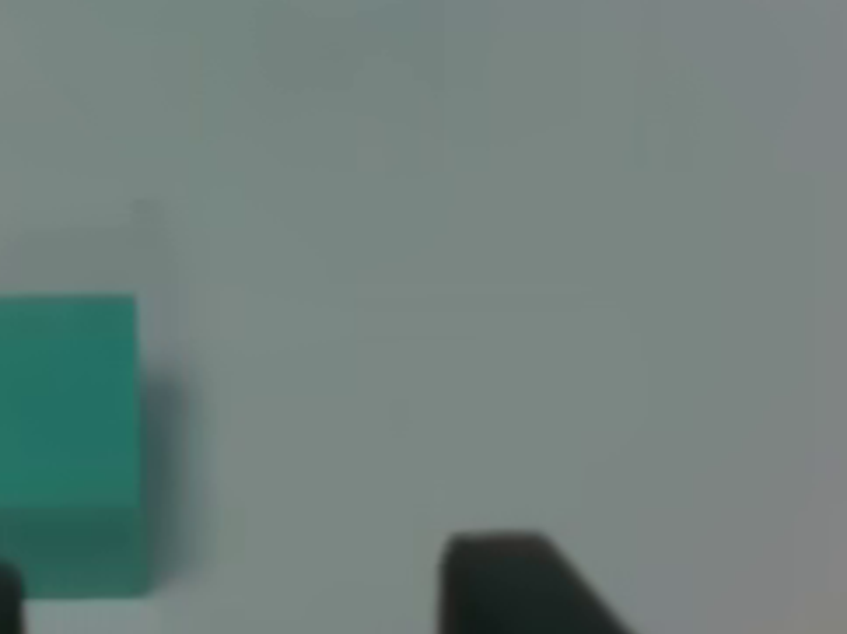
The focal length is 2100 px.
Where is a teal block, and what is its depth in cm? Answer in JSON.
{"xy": [22, 443], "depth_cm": 35.2}
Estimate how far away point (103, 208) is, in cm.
42.8
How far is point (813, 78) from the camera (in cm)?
44.4
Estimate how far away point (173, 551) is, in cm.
38.0
